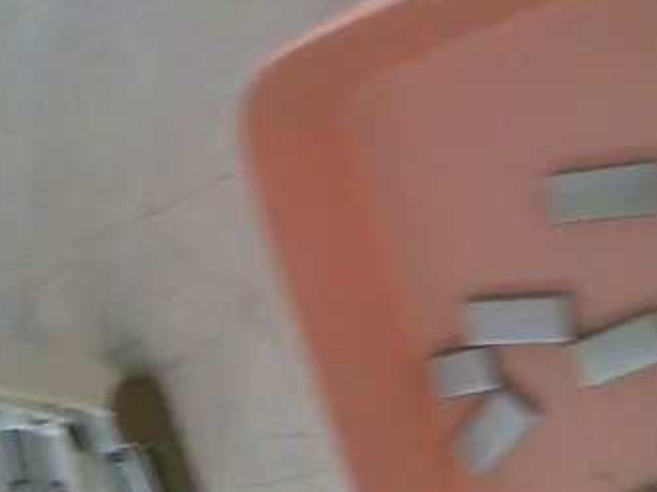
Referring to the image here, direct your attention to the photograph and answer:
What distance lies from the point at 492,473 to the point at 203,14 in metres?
0.16

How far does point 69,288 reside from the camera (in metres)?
0.28

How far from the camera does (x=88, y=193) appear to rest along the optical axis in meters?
0.27

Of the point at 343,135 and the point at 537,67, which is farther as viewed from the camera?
the point at 343,135

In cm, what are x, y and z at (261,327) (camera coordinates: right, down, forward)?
(-2.1, 2.6, 24.5)

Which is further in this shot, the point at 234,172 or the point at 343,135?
the point at 234,172

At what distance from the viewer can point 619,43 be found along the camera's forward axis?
177mm

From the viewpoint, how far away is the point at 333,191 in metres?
0.21

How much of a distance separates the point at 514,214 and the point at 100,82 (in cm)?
14.5

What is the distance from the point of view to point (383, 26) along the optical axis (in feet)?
0.58

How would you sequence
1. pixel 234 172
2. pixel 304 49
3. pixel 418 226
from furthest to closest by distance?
pixel 234 172 → pixel 418 226 → pixel 304 49

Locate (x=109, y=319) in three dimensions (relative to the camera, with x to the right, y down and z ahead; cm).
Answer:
(-7.9, 2.7, 27.6)

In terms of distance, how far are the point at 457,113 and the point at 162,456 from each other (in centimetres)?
15.4

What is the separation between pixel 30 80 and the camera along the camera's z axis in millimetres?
272

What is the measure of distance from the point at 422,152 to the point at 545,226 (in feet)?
0.12

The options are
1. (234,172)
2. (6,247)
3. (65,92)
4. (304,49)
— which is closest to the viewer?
(304,49)

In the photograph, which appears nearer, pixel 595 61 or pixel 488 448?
pixel 595 61

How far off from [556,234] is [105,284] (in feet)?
0.53

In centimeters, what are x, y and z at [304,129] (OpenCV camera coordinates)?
(-0.6, -3.1, 20.3)

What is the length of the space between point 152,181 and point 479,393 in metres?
0.13

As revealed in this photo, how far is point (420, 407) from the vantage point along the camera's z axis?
21.5cm

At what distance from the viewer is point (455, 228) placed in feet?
0.67

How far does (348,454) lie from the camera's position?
188 millimetres
